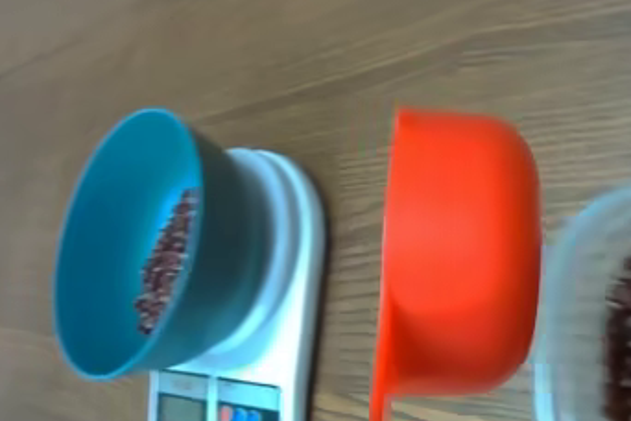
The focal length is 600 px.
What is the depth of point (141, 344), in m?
0.40
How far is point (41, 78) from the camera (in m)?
0.81
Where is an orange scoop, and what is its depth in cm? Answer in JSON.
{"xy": [462, 231], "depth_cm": 10.7}
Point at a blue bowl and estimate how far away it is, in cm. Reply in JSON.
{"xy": [154, 161], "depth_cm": 41.8}
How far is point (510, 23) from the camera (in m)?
0.35
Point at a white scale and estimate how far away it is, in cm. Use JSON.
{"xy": [227, 399], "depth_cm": 39.4}
